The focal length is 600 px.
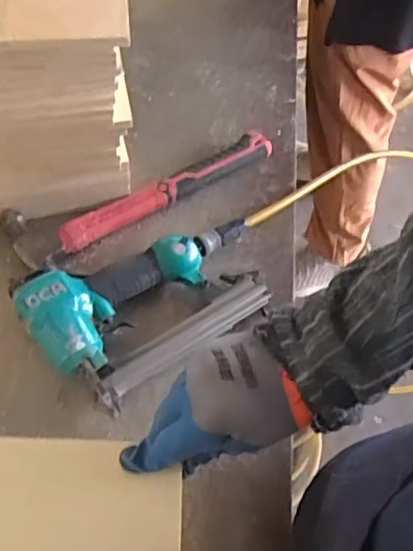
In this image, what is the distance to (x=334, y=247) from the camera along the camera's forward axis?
1.46m

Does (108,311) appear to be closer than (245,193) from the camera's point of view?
Yes

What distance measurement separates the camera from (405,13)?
1.44 m

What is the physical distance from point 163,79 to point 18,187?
29.4 cm

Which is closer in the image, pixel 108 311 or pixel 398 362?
pixel 398 362

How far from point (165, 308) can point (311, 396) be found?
280 mm

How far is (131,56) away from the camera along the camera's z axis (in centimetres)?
84.0

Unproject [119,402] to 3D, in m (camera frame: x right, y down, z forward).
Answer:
(-0.084, 0.123, 0.568)

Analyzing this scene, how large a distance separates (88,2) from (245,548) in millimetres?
500

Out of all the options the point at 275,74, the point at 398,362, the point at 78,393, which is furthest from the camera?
the point at 275,74

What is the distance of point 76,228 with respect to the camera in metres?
0.67

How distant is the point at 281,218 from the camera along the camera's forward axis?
0.72 meters

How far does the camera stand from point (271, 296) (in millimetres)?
653

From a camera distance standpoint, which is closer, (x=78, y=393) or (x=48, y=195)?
(x=78, y=393)

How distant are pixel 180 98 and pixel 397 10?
868mm

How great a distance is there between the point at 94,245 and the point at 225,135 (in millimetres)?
239

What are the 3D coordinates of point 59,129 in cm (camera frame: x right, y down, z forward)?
(-14.2, -14.0, 58.7)

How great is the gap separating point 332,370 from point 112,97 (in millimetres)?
330

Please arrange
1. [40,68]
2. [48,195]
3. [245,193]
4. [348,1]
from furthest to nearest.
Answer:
1. [348,1]
2. [245,193]
3. [48,195]
4. [40,68]

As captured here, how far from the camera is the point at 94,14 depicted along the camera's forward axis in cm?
51.1

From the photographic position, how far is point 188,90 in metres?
0.82

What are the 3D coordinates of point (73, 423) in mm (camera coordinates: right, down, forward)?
(-132, 147, 583)

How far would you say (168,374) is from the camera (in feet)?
1.99
